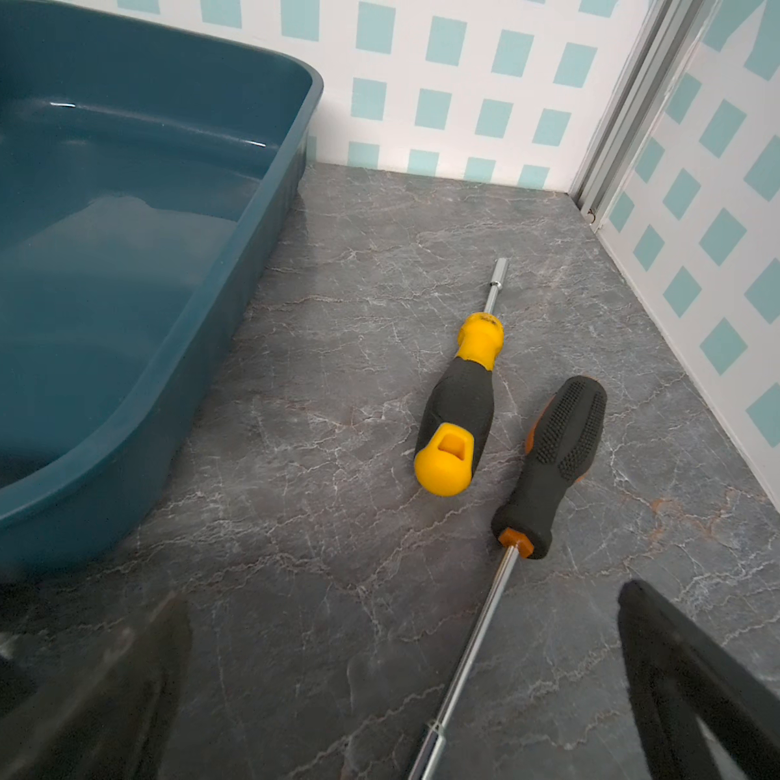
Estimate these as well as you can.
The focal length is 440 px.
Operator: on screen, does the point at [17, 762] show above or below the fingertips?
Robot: below
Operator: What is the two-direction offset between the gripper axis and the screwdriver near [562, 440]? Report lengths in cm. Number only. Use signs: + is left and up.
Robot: (-7.4, -2.6)
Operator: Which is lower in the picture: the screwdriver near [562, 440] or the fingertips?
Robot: the fingertips
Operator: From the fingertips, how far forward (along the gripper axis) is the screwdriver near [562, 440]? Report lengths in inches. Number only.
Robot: 4.3
